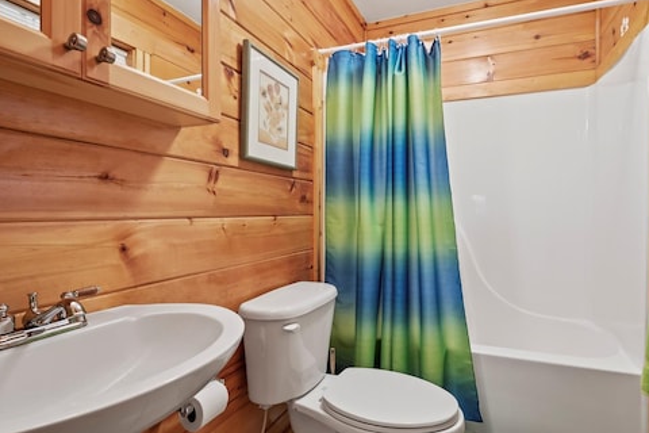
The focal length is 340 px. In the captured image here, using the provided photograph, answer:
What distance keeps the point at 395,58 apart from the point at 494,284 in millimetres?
1419

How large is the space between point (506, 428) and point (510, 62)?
1.93 metres

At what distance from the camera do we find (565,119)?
1787mm

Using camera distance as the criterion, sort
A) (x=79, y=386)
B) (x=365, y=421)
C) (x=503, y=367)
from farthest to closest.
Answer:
(x=503, y=367), (x=365, y=421), (x=79, y=386)

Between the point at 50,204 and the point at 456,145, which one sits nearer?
the point at 50,204

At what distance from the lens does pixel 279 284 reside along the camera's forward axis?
146cm

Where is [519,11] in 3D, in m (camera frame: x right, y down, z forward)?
(1.17, -1.23, 1.86)

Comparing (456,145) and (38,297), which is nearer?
(38,297)

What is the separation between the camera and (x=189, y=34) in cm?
93

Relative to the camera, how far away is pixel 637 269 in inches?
50.1

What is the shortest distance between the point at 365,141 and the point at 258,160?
526mm

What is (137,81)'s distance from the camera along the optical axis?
73cm

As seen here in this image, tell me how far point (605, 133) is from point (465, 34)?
0.99m

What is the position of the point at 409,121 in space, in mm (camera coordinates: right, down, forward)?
(394, -441, 1504)

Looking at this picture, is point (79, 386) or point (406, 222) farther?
point (406, 222)

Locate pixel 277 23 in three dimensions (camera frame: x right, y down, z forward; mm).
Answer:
(-190, -820, 1423)

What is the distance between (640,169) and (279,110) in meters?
1.51

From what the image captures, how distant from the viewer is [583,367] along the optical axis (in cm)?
124

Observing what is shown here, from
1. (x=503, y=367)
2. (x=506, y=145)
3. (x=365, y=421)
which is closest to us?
(x=365, y=421)

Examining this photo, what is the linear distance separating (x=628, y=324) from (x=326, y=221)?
141 centimetres

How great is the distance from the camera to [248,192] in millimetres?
1279

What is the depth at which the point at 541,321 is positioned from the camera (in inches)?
73.3

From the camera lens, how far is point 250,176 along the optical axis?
129cm
